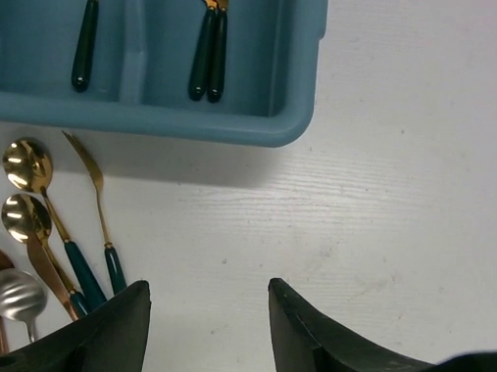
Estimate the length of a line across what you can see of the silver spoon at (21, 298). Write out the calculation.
Physical size ≈ 4.3 cm
Edges: (5, 317), (37, 281)
Size in the image = √((37 - 5)² + (317 - 281)²) = 48 px
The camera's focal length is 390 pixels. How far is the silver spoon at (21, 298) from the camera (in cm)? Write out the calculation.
Depth = focal length × physical size / size in the image = 390 × 4.3 / 48 = 34.9 cm
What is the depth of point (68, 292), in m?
0.34
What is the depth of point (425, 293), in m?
0.35
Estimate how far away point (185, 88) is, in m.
0.35
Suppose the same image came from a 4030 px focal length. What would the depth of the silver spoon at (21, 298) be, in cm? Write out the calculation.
Depth = focal length × physical size / size in the image = 4030 × 4.3 / 48 = 361.0 cm
